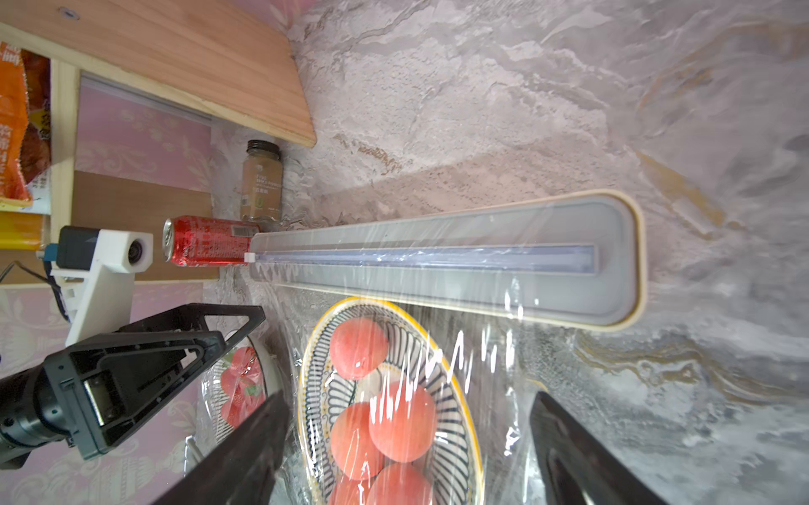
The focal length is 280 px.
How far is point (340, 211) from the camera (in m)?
0.326
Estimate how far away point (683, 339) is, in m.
0.140
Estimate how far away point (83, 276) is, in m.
0.215
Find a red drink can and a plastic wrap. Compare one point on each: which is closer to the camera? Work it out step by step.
Red drink can: pixel (200, 240), depth ≈ 37.9 cm
Plastic wrap: pixel (358, 453), depth ≈ 21.6 cm
Comparison: 21.6 < 37.9
Closer: plastic wrap
